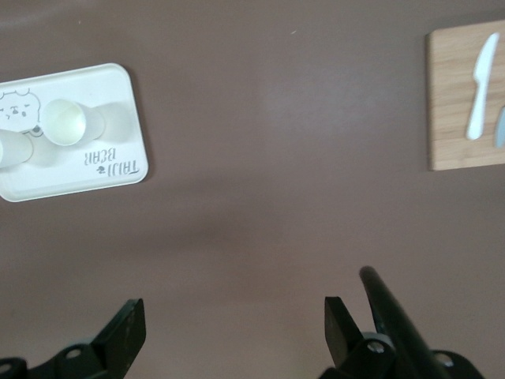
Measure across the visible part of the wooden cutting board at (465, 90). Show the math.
True span ≈ 23.8 cm
Edge pixels: (465, 26), (465, 167)
Apparent span = 167 - 26 = 141 px
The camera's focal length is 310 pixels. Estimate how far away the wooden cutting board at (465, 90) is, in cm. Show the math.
Depth = focal length · true span / apparent span = 310 · 23.8 / 141 = 52.3 cm
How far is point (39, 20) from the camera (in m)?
0.55
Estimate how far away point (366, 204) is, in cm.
57.7
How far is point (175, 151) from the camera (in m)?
0.58
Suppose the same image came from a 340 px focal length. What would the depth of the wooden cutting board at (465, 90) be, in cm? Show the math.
Depth = focal length · true span / apparent span = 340 · 23.8 / 141 = 57.4 cm
